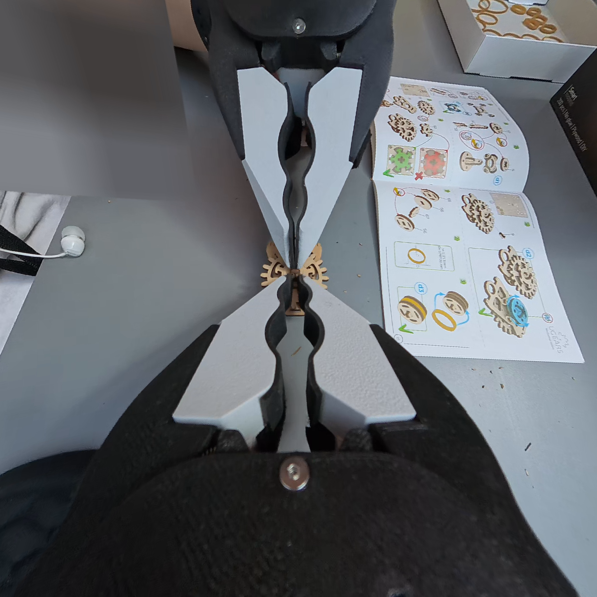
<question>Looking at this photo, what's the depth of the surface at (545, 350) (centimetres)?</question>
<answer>Along the camera's viewing axis, the surface at (545, 350) is 18 cm out.</answer>
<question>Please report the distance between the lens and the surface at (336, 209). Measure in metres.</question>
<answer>The camera sees the surface at (336, 209) at a depth of 0.21 m.</answer>
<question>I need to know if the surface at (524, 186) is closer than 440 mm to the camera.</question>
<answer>Yes.</answer>
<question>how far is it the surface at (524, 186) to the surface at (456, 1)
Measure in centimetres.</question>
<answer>The distance of the surface at (524, 186) from the surface at (456, 1) is about 26 cm.</answer>
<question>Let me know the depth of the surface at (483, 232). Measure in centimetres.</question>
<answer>Along the camera's viewing axis, the surface at (483, 232) is 21 cm out.</answer>
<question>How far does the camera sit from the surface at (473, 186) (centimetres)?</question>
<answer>The distance from the camera to the surface at (473, 186) is 23 cm.</answer>
